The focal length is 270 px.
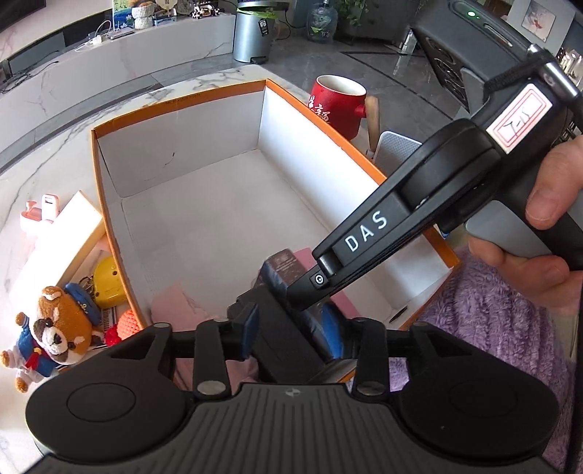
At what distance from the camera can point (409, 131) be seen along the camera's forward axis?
1.300 metres

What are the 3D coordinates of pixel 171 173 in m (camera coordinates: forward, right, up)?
(0.300, -0.146, 0.084)

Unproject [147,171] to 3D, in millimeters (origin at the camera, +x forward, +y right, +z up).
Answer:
(274, -166, 81)

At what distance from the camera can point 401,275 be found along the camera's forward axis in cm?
23.5

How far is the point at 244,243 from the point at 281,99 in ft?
0.536

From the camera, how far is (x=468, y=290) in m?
0.183

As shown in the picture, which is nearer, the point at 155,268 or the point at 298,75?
the point at 155,268

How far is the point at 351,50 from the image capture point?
1.954 metres

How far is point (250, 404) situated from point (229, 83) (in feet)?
1.853

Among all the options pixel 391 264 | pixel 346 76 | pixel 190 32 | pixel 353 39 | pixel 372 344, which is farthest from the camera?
pixel 353 39

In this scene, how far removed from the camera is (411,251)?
216mm

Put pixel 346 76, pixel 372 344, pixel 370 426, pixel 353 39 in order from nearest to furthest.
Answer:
pixel 370 426
pixel 372 344
pixel 346 76
pixel 353 39

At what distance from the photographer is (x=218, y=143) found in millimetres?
312

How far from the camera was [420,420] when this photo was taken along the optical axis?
0.146 ft

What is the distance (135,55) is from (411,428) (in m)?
1.742

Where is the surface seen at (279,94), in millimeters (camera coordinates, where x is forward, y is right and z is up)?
(270, -14, 164)

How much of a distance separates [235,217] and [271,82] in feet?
0.529

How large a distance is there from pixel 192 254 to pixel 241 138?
0.535ft

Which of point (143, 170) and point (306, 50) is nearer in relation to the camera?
point (143, 170)

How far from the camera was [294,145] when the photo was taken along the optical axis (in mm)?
291

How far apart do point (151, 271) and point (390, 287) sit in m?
0.237

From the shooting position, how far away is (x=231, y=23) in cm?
128.0
